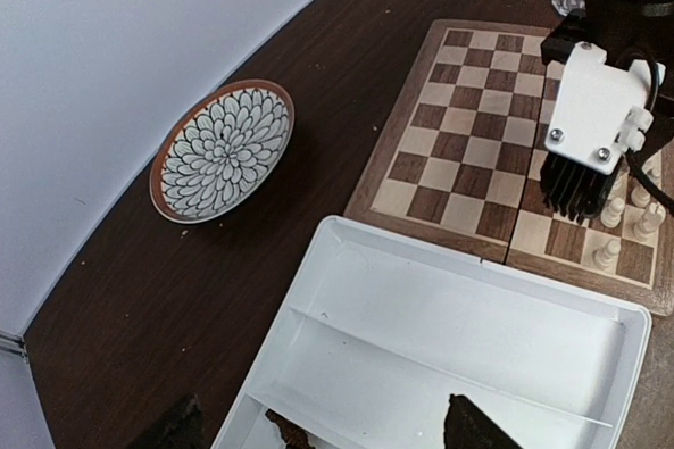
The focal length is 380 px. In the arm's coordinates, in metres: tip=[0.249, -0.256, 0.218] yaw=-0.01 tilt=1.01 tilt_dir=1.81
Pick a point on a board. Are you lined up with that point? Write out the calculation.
Board: pixel (450, 179)
Going straight down, the gripper lands at: (423, 419)
Gap right in the picture ≈ 0.046 m
Gap up in the picture ≈ 0.187 m
Picture right, in the arm's axes = (cos(yaw), sin(yaw)) = (cos(-0.01), sin(-0.01)) = (1.000, -0.010)
Picture up, in the arm's axes = (-sin(yaw), cos(yaw)) = (0.010, 1.000)
Move = gap right * picture right + gap up * picture up = 0.046 * (1.000, -0.010) + 0.187 * (0.010, 1.000) = (0.048, 0.187) m
Target = tip + move = (0.249, -0.256) + (0.048, 0.187) = (0.297, -0.069) m
Length of the move = sqrt(0.048^2 + 0.187^2) = 0.193 m
Lined up (within 0.02 m)? 0.193 >= 0.02, so no
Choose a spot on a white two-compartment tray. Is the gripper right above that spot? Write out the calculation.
White two-compartment tray: pixel (392, 322)
Going straight down, the gripper lands at: (423, 419)
Gap right in the picture ≈ -0.020 m
Gap up in the picture ≈ 0.080 m
Picture right, in the arm's axes = (cos(yaw), sin(yaw)) = (cos(-0.01), sin(-0.01)) = (1.000, -0.010)
Picture up, in the arm's axes = (-sin(yaw), cos(yaw)) = (0.010, 1.000)
Move = gap right * picture right + gap up * picture up = -0.020 * (1.000, -0.010) + 0.080 * (0.010, 1.000) = (-0.019, 0.080) m
Target = tip + move = (0.249, -0.256) + (-0.019, 0.080) = (0.230, -0.176) m
Length of the move = sqrt((-0.019)^2 + 0.080^2) = 0.082 m
Lined up (within 0.02 m)? 0.082 >= 0.02, so no
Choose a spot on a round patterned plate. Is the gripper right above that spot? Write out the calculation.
Round patterned plate: pixel (221, 151)
Going straight down, the gripper lands at: (423, 419)
Gap right in the picture ≈ -0.212 m
Gap up in the picture ≈ 0.309 m
Picture right, in the arm's axes = (cos(yaw), sin(yaw)) = (cos(-0.01), sin(-0.01)) = (1.000, -0.010)
Picture up, in the arm's axes = (-sin(yaw), cos(yaw)) = (0.010, 1.000)
Move = gap right * picture right + gap up * picture up = -0.212 * (1.000, -0.010) + 0.309 * (0.010, 1.000) = (-0.209, 0.311) m
Target = tip + move = (0.249, -0.256) + (-0.209, 0.311) = (0.040, 0.055) m
Length of the move = sqrt((-0.209)^2 + 0.311^2) = 0.375 m
Lined up (within 0.02 m)? 0.375 >= 0.02, so no
